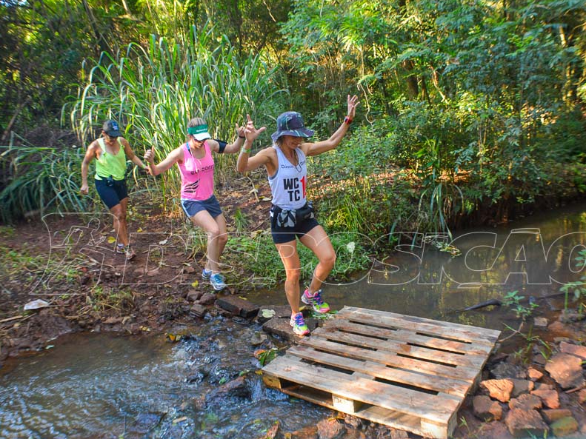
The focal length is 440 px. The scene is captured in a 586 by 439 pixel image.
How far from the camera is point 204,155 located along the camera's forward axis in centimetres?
496

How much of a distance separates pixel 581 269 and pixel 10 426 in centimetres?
599

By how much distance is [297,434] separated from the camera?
2.89 metres

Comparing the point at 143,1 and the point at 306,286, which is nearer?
the point at 306,286

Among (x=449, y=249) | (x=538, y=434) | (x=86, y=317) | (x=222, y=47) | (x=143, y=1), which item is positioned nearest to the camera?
(x=538, y=434)

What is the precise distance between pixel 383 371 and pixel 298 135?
6.35 ft

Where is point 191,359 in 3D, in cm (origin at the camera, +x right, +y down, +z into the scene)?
(-91, 127, 402)

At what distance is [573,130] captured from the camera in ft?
29.8

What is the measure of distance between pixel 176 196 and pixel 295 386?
421cm

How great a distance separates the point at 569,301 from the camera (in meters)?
4.42

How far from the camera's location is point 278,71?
9623 mm

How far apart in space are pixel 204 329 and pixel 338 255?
229 centimetres

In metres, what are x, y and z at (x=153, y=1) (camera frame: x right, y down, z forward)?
(-3.16, -4.96, 10.31)

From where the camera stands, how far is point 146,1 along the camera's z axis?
999 cm

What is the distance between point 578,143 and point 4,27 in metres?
11.7

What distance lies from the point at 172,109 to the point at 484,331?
502 cm

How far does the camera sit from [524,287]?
4970 millimetres

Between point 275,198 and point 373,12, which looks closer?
point 275,198

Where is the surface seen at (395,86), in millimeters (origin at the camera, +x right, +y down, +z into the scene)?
(2520, -3234, 10714)

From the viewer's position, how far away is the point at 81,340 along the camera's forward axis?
4600 mm

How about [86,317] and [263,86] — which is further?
[263,86]

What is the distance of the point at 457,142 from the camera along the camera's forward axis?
7.19 metres

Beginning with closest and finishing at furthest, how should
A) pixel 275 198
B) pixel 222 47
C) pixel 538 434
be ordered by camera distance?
1. pixel 538 434
2. pixel 275 198
3. pixel 222 47
